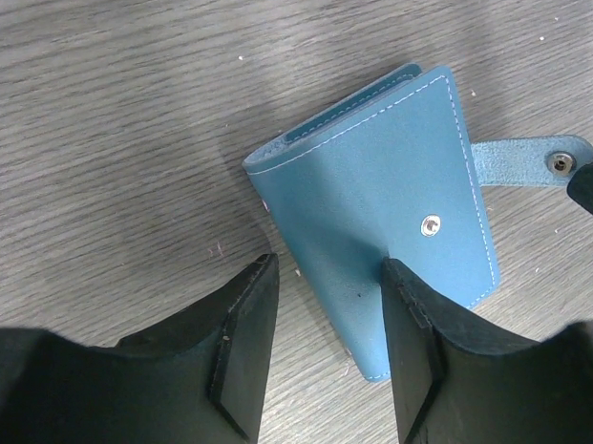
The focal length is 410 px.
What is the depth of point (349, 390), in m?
0.189
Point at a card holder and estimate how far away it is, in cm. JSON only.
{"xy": [367, 183], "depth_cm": 13.6}
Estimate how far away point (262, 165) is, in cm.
12.6
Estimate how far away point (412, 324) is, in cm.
8.7
